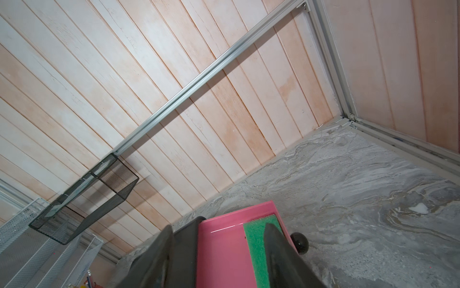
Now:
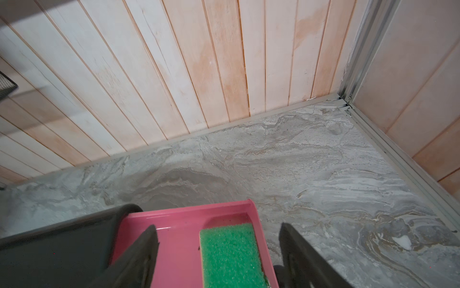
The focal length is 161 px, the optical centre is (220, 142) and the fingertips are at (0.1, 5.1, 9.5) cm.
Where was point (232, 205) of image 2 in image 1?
[260, 206]
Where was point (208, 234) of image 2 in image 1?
[247, 225]
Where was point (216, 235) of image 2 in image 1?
[252, 224]
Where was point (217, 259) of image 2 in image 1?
[255, 236]
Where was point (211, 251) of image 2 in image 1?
[251, 233]
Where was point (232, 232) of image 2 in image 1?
[263, 221]
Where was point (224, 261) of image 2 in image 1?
[259, 236]
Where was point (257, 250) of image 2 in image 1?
[280, 228]
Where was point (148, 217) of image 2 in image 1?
[211, 222]
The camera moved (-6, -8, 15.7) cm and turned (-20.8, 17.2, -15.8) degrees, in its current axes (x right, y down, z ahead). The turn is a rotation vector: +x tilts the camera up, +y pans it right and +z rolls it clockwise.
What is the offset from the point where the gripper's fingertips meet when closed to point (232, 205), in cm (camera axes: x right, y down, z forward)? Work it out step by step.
In image 1: (260, 206)
Lens distortion: small
Without the rotation = (260, 206) rotated by (20.8, -17.2, 15.8) degrees = (200, 145)
Shift in y = 145 - 205 = -60 px
Pixels from centre = 145 - 142 = 3 px
Depth = (focal length · move down - pixels from centre · move ahead) / shift = (161 · (-8) - 3 · 15.7) / (-60) = (-1288 - 47.1) / (-60) = -1335.1 / (-60) = 22.3 cm
Right of the camera ≈ 1.7 cm
Down from the camera ≈ 8.2 cm
From the fingertips = (right, down, depth) - fingertips = (1.7, 8.2, 22.3) - (0.1, 5.1, 9.5) = (1.6, 3.1, 12.8) cm
Between the fingers? no
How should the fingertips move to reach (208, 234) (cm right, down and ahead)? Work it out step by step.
In image 1: (247, 225)
Lens distortion: small
Without the rotation = (247, 225) rotated by (20.8, -17.2, 15.8) degrees = (184, 158)
Shift in y = 158 - 234 = -76 px
Pixels from centre = 158 - 142 = 16 px
Depth = (focal length · move down - pixels from centre · move ahead) / shift = (161 · (-8) - 16 · 15.7) / (-76) = (-1288 - 251.2) / (-76) = -1539.2 / (-76) = 20.3 cm
Right of the camera ≈ -1.6 cm
Down from the camera ≈ 10.9 cm
From the fingertips = (right, down, depth) - fingertips = (-1.6, 10.9, 20.3) - (0.1, 5.1, 9.5) = (-1.7, 5.8, 10.8) cm
Between the fingers? no
